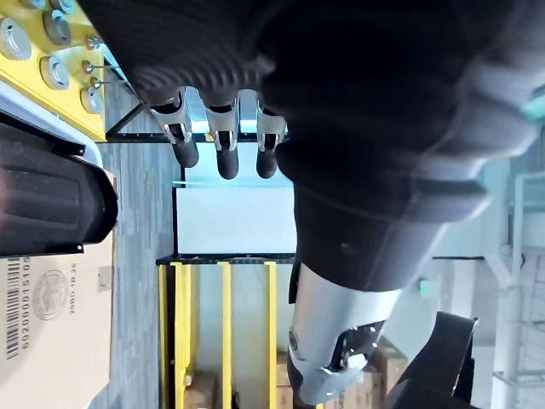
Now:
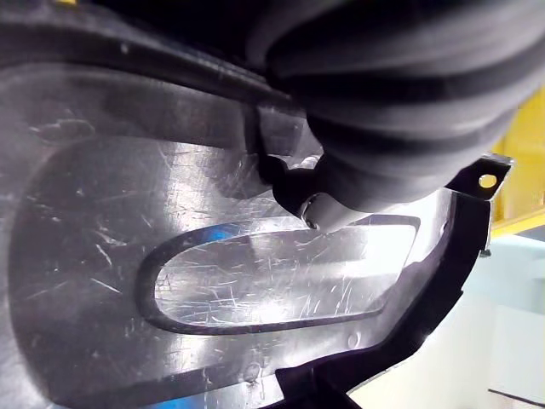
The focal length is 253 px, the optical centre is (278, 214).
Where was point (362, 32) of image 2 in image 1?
moved
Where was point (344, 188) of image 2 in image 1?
moved
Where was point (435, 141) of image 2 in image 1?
moved
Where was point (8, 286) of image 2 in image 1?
out of view
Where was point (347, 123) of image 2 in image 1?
on the gripper
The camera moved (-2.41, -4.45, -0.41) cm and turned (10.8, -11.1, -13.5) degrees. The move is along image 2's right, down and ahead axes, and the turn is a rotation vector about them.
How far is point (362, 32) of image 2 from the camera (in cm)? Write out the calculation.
Same point in image 1: it moved, so can't triangulate
Depth: about 4.2 cm
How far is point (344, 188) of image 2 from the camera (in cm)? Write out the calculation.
Same point in image 1: it moved, so can't triangulate
Depth: about 7.2 cm
